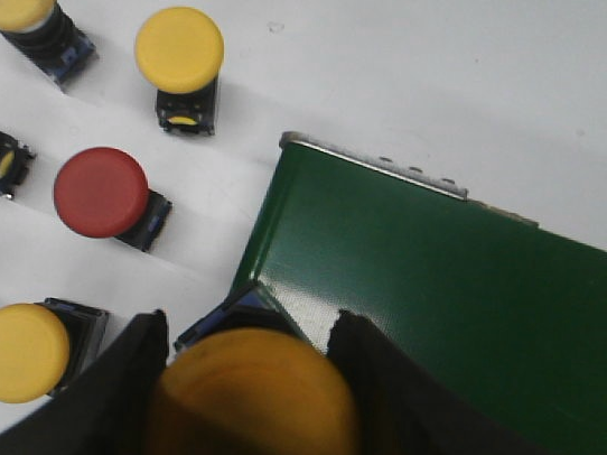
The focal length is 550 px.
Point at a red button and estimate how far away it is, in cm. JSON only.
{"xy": [100, 186], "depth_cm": 22.5}
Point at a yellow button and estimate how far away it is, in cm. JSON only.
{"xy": [179, 43], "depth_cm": 23.4}
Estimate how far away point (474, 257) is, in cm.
22.9
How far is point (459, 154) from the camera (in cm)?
30.8
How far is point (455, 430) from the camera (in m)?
0.077
